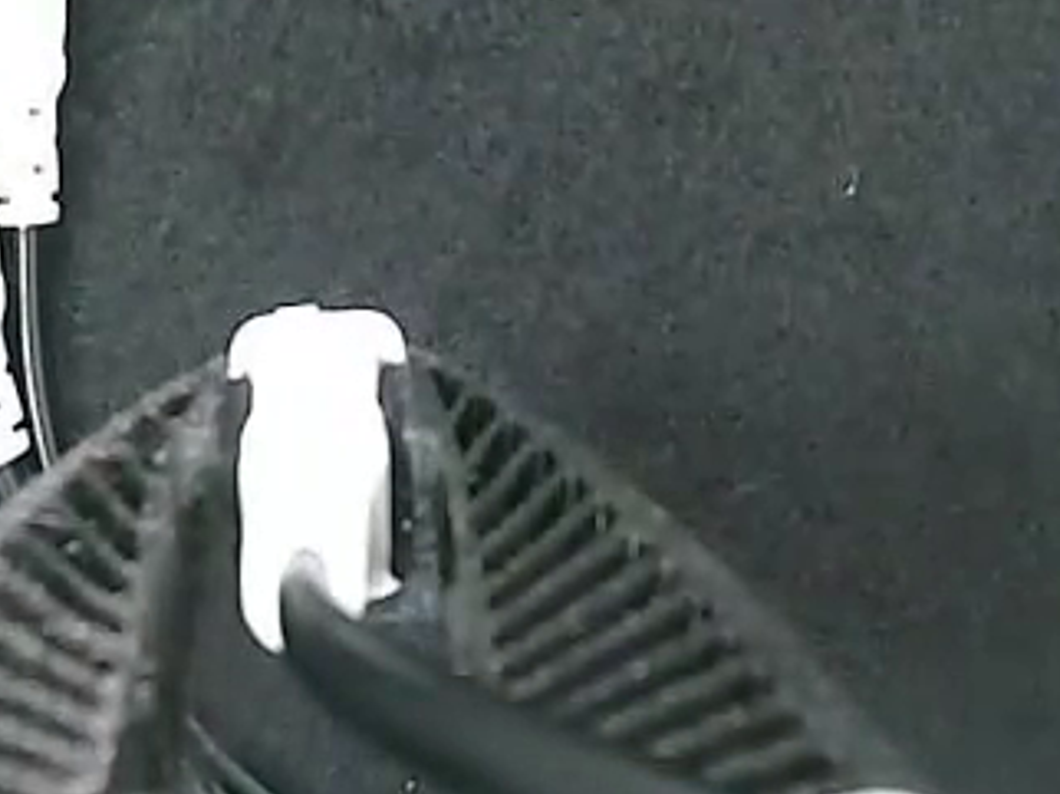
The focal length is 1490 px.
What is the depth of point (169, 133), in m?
0.200
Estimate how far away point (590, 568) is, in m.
0.104
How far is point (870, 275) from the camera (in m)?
0.211
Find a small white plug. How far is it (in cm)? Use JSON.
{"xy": [317, 449], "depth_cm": 12.3}
